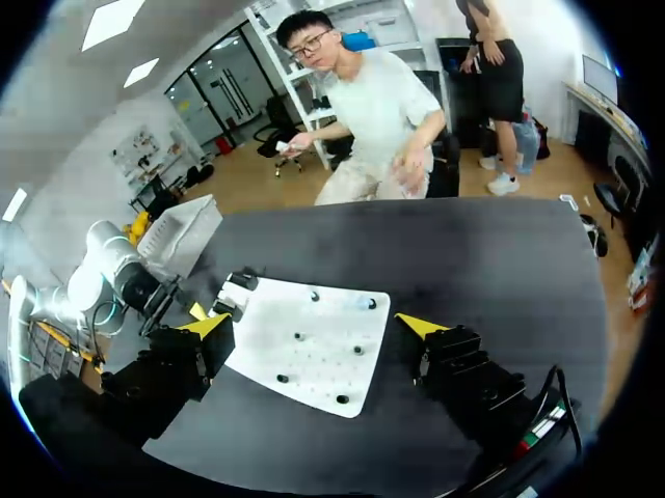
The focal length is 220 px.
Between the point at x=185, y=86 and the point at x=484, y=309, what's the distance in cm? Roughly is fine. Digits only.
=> 510
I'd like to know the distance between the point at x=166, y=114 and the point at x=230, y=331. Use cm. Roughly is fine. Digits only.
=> 525
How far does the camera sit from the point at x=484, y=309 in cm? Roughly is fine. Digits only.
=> 20
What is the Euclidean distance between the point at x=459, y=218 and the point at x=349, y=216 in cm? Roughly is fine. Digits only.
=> 19
